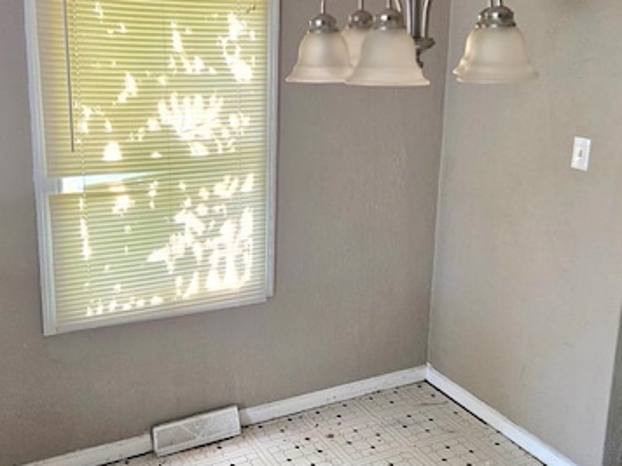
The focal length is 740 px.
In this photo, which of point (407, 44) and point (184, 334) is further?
point (184, 334)

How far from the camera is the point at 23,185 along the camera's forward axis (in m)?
2.60

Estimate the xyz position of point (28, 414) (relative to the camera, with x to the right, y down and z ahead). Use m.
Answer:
(-1.04, 0.67, 2.81)

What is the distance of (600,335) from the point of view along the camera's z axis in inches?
107

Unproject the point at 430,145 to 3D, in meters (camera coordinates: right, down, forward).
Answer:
(0.56, -0.40, 3.39)

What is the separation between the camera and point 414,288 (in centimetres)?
357

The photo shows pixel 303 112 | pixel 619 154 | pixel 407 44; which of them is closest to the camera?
pixel 407 44

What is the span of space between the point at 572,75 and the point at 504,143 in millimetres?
450

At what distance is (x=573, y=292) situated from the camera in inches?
111

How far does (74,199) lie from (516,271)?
1.78m

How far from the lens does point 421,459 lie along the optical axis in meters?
3.05

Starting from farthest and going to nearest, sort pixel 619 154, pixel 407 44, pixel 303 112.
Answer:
1. pixel 303 112
2. pixel 619 154
3. pixel 407 44

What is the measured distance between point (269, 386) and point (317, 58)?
74.7 inches

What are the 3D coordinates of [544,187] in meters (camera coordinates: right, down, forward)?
(0.93, -0.18, 2.90)

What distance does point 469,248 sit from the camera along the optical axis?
3339mm

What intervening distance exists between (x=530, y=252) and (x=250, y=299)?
3.86 ft

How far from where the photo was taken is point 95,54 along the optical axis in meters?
2.58

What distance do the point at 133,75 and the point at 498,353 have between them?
6.27 ft

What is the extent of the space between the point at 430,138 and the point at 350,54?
5.40 feet

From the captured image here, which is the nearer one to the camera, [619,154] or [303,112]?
[619,154]

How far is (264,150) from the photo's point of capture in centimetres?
298

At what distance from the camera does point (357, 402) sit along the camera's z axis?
3506mm
